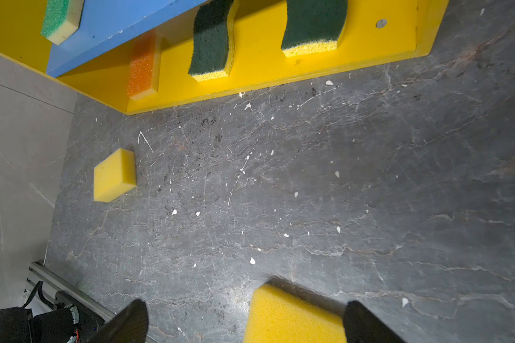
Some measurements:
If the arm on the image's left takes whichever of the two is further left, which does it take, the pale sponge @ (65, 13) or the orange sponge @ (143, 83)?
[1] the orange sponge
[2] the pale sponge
2
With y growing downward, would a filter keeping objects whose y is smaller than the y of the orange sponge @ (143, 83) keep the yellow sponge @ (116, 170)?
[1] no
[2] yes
1
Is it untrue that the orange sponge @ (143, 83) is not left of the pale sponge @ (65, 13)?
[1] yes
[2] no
2
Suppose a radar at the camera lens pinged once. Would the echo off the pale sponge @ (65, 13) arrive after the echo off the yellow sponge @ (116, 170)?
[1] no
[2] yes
1
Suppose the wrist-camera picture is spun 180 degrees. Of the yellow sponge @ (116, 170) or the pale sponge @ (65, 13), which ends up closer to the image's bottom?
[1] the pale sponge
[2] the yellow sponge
1
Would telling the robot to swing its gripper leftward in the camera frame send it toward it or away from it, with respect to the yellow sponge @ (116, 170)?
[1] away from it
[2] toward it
2
